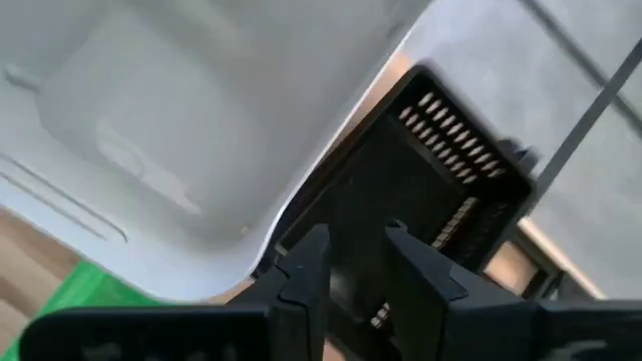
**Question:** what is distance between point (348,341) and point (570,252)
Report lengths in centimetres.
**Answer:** 163.0 centimetres

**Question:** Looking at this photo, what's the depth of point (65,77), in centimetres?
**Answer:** 16.2 centimetres

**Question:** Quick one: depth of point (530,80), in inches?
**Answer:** 56.1 inches

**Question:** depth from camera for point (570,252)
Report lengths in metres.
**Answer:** 1.411 metres

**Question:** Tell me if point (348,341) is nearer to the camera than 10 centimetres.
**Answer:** no

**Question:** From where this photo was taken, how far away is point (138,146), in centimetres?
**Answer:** 17.4 centimetres

